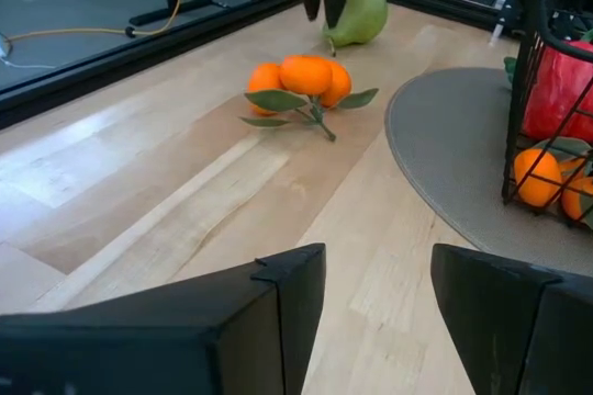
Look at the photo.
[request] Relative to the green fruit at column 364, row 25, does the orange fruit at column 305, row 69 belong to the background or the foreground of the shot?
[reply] the foreground
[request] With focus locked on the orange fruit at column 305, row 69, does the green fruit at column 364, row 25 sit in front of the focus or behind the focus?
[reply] behind the focus
